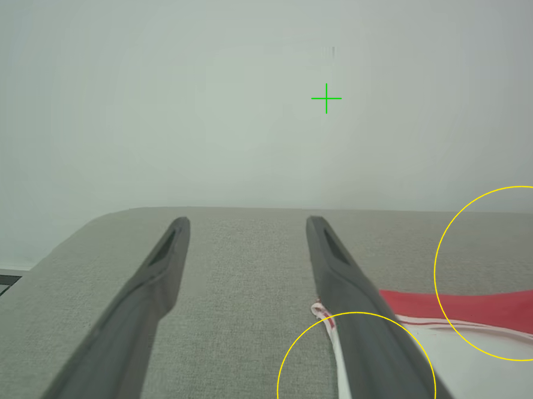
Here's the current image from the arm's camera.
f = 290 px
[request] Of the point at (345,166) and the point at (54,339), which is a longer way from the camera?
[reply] The point at (345,166)
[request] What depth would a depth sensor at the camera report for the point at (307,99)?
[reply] ~584 millimeters
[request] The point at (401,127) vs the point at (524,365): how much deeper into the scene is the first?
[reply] ~396 millimeters
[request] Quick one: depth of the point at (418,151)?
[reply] ~622 millimeters
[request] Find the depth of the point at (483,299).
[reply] ~278 millimeters
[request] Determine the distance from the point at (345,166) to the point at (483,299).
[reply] ~394 millimeters
